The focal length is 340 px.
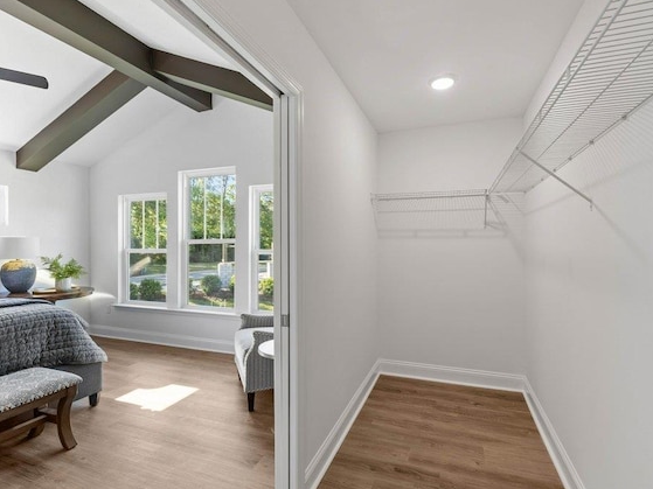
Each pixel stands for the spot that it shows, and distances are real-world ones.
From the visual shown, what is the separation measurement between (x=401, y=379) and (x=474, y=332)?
0.83 meters

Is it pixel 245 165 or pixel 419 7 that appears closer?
pixel 419 7

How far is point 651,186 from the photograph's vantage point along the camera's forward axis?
109 cm

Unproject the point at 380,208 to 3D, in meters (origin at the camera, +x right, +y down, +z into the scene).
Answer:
(0.54, -0.36, 3.35)

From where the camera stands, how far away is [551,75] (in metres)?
2.05

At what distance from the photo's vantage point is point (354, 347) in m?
2.60

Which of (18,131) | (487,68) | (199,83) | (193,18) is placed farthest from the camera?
(18,131)

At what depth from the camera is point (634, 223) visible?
119 centimetres

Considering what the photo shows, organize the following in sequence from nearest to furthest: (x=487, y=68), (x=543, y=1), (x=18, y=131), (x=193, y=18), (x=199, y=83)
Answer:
(x=193, y=18), (x=543, y=1), (x=487, y=68), (x=199, y=83), (x=18, y=131)

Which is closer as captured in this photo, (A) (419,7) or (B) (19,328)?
(A) (419,7)

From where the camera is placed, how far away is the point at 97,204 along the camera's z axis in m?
4.95

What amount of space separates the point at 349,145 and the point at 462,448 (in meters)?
2.19

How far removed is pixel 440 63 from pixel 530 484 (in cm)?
250

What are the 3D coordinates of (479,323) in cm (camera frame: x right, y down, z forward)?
(140, 73, 305)

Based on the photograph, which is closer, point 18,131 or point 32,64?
point 32,64

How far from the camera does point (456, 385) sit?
306 centimetres

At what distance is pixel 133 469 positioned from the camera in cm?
202

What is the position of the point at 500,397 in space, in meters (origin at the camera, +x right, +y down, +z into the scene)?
(1.48, 1.30, 2.83)

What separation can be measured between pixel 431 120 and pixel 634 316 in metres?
2.33

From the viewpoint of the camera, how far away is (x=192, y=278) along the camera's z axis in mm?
4492

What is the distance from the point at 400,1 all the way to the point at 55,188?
503 cm

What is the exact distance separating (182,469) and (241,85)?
279 cm

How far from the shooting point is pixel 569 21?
167 centimetres
